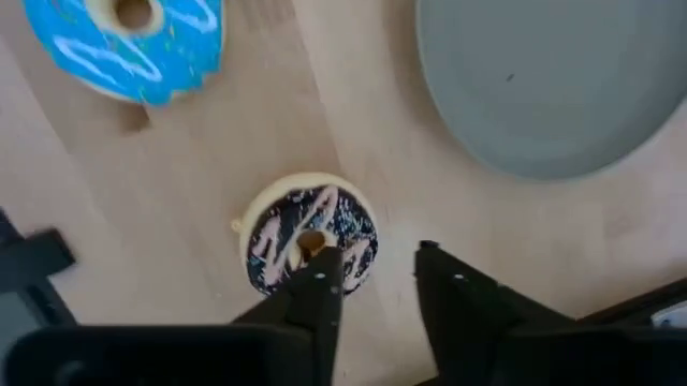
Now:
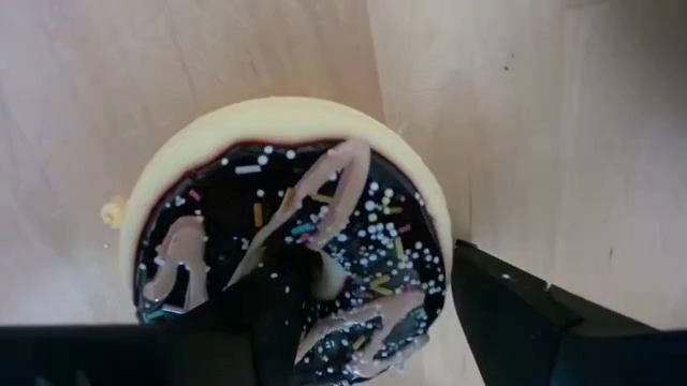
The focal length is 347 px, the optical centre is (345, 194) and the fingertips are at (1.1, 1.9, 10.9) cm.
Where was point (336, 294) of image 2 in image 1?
[336, 246]
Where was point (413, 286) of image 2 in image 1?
[364, 237]
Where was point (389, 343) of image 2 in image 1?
[359, 267]
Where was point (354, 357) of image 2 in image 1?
[346, 278]
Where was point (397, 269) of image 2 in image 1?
[356, 230]
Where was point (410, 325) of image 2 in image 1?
[366, 256]
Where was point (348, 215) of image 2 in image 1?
[333, 212]
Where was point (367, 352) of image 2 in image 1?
[351, 274]
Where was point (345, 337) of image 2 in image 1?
[343, 268]
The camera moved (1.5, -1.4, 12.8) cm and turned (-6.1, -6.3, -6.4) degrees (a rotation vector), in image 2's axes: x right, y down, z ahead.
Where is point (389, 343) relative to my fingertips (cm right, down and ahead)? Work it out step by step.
Same point in image 1: (359, 267)
Lens distortion: small
Without the rotation = (359, 267) rotated by (6.1, 6.3, 6.4) degrees = (391, 233)
Disparity in y = 233 − 343 = -110 px
Pixels from centre = 233 − 194 = 39 px
Depth = (focal length × move down − pixels from centre × move ahead) ÷ disparity = (347 × (-1.4) − 39 × 12.8) ÷ (-110) = (-485.8 − 499.2) ÷ (-110) = -985 ÷ (-110) = 9.0 cm
Right of the camera = (x − centre x) × depth ÷ focal length = (389 − 345) × 9.0 ÷ 347 = 1.1 cm
Down from the camera = (y − centre y) × depth ÷ focal length = (343 − 194) × 9.0 ÷ 347 = 3.9 cm
Offset = (right, down, depth) − fingertips = (1.1, 3.9, 9.0) − (1.1, 1.9, 10.9) = (0.0, 2.0, -1.9) cm
Between the fingers? maybe
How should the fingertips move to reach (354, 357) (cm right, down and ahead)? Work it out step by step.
Same point in image 1: (346, 278)
Lens distortion: small
Without the rotation = (346, 278) rotated by (6.1, 6.3, 6.4) degrees = (377, 242)
Disparity in y = 242 − 357 = -115 px
Pixels from centre = 242 − 194 = 48 px
Depth = (focal length × move down − pixels from centre × move ahead) ÷ disparity = (347 × (-1.4) − 48 × 12.8) ÷ (-115) = (-485.8 − 614.4) ÷ (-115) = -1100.2 ÷ (-115) = 9.6 cm
Right of the camera = (x − centre x) × depth ÷ focal length = (354 − 345) × 9.6 ÷ 347 = 0.2 cm
Down from the camera = (y − centre y) × depth ÷ focal length = (357 − 194) × 9.6 ÷ 347 = 4.5 cm
Offset = (right, down, depth) − fingertips = (0.2, 4.5, 9.6) − (1.1, 1.9, 10.9) = (-0.9, 2.6, -1.3) cm
Between the fingers? no
